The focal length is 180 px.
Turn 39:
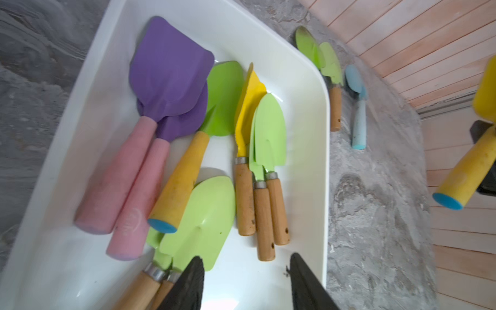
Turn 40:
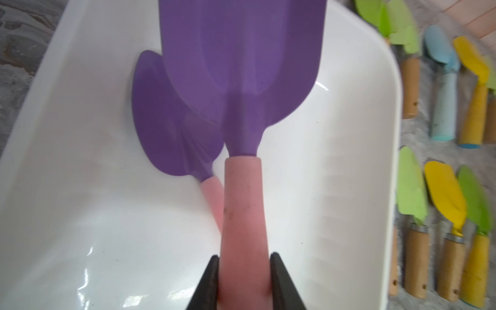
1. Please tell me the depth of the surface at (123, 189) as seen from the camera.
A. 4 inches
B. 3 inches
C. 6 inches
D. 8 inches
C
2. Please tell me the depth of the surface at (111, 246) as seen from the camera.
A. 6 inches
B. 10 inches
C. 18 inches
A
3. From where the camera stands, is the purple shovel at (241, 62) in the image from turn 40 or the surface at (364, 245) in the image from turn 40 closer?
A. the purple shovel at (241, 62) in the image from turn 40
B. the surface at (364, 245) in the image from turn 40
A
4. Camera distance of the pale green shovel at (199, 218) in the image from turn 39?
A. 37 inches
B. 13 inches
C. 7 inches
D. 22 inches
C
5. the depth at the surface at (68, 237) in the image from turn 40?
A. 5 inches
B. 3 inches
A
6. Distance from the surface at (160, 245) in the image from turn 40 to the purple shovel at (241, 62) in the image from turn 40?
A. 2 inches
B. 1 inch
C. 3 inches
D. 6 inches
D
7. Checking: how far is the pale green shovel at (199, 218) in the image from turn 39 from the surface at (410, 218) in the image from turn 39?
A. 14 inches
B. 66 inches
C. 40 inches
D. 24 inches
D
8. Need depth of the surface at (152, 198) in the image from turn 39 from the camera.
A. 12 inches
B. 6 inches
B
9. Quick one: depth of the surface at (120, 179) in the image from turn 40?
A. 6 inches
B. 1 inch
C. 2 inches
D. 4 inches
A
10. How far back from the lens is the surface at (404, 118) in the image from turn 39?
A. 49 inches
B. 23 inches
B
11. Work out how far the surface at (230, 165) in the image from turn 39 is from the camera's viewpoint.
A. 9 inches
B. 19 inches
A
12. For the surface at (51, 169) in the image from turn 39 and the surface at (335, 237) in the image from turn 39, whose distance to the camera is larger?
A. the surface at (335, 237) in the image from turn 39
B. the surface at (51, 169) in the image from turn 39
A
